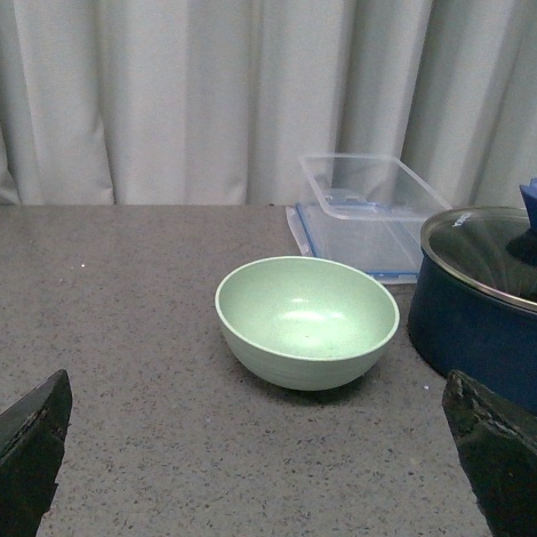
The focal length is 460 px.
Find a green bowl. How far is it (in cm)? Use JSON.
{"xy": [307, 321], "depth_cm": 40.2}
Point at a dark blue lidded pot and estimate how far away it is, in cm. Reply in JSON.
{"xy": [502, 310], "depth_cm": 30.0}
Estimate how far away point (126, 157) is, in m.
0.638
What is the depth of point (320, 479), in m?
0.282
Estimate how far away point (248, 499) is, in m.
0.270
